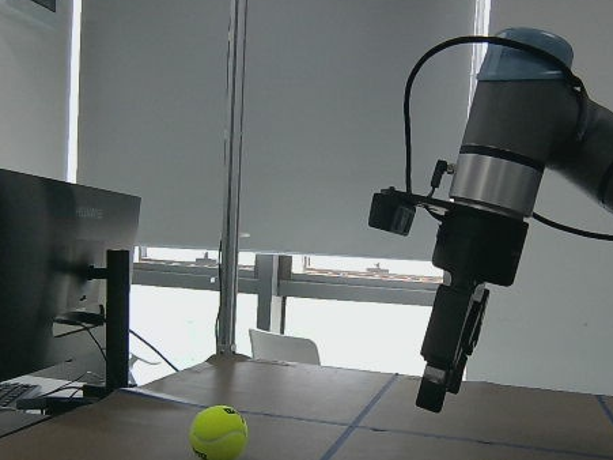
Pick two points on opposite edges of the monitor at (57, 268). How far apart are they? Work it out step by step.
Physical size ≈ 32.2 cm
Edges: (47, 370), (67, 182)
Size in pixels = √((67 − 47)² + (370 − 182)²) = 189 px
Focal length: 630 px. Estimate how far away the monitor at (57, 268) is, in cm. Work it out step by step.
Depth = focal length × physical size / size in pixels = 630 × 32.2 / 189 = 107.3 cm
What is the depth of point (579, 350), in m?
2.50
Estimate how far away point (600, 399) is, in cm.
118.9
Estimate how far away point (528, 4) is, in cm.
244.4
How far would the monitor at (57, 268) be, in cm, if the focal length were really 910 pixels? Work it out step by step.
Depth = focal length × physical size / size in pixels = 910 × 32.2 / 189 = 155.0 cm
